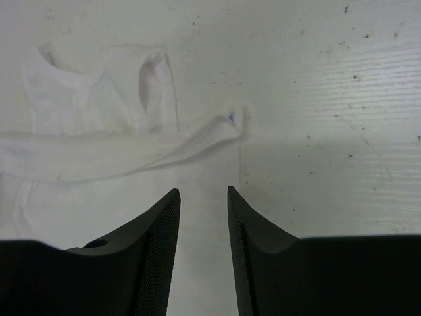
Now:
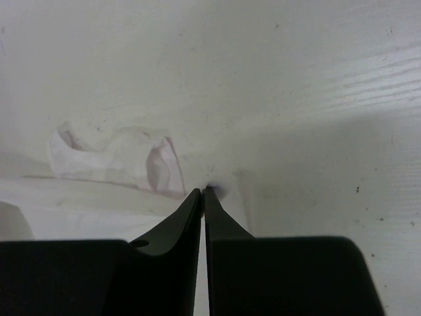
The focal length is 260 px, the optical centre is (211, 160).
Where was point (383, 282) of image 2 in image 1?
[363, 102]
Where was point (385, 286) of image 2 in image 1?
[364, 105]
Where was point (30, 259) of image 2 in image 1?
on the gripper
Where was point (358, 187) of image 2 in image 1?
[347, 5]
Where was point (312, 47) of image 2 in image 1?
out of view
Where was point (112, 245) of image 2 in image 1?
on the gripper
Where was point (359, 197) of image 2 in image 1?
[347, 16]
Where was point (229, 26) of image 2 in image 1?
out of view
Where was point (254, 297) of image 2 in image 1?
on the gripper
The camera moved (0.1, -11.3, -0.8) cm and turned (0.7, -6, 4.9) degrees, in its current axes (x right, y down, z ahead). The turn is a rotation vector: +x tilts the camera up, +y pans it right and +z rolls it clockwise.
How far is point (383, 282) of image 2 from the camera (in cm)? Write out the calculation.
In image 1: (363, 102)
Lens distortion: small
With the camera's turn undone = (363, 102) rotated by (-0.7, 6, -4.9) degrees = (396, 87)
Parallax in y = 87 - 282 = -195 px
Pixels from centre = 87 - 160 = -73 px
Depth = (focal length * move down - pixels from centre * move ahead) / parallax = (260 * (-11.3) - (-73) * (-0.8)) / (-195) = (-2938 - 58.4) / (-195) = -2996.4 / (-195) = 15.4 cm
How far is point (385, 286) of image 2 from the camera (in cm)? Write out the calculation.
In image 1: (364, 105)
Lens distortion: small
With the camera's turn undone = (364, 105) rotated by (-0.7, 6, -4.9) degrees = (397, 90)
Parallax in y = 90 - 286 = -196 px
Pixels from centre = 90 - 160 = -70 px
Depth = (focal length * move down - pixels from centre * move ahead) / parallax = (260 * (-11.3) - (-70) * (-0.8)) / (-196) = (-2938 - 56) / (-196) = -2994 / (-196) = 15.3 cm
